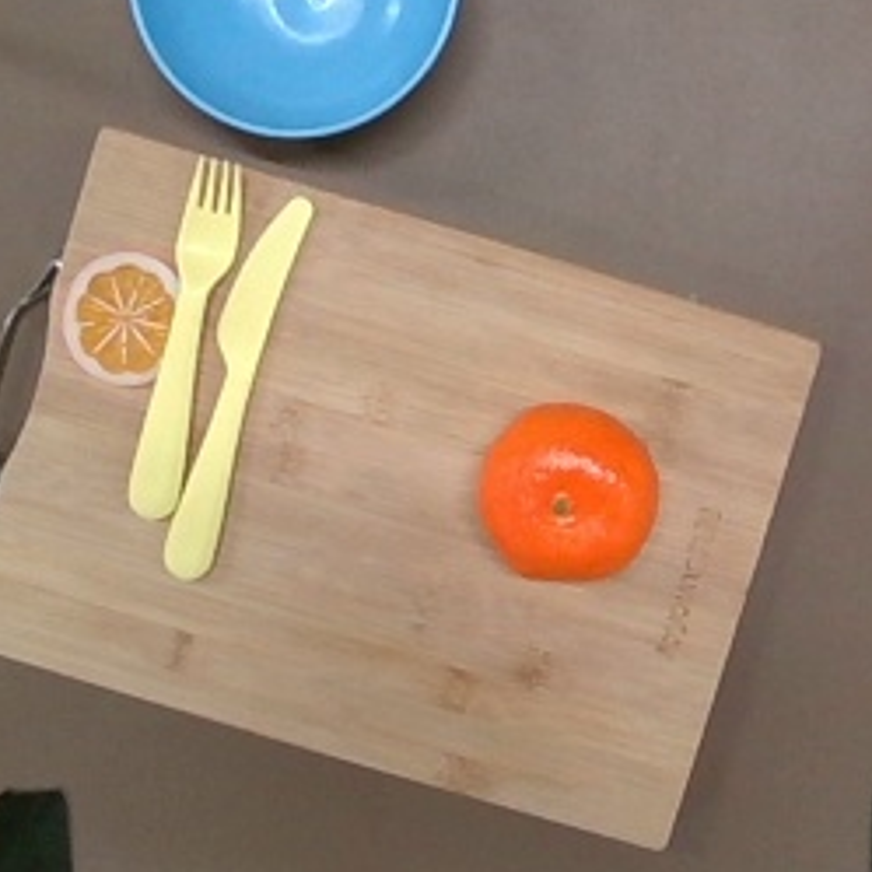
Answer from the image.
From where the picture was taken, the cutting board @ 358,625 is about 59.6 centimetres away.
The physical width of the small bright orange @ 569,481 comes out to 7.0 centimetres.
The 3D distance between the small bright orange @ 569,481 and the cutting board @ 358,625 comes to 13.0 centimetres.
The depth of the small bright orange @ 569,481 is 53.8 centimetres.
